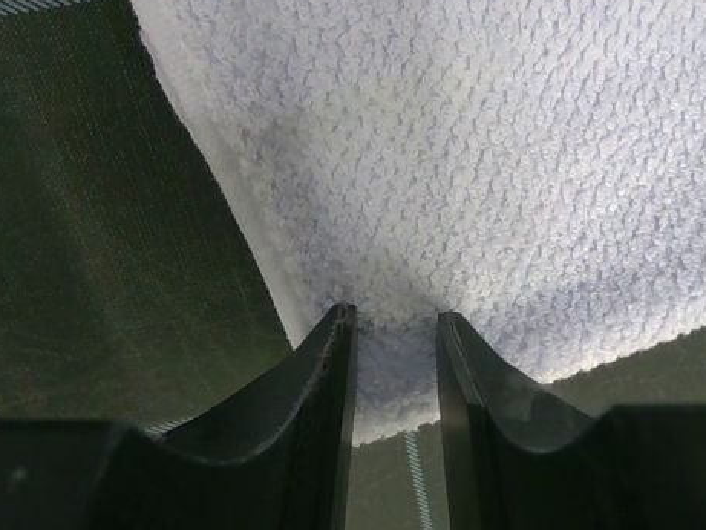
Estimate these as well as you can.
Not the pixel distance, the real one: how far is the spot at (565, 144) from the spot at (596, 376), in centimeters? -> 8.4 centimeters
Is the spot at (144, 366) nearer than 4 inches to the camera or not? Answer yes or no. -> No
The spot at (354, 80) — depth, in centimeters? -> 12.6 centimeters
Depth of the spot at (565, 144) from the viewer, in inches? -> 5.3 inches
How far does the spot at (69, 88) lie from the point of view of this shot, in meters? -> 0.133 meters
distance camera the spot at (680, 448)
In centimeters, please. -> 3.2 centimeters
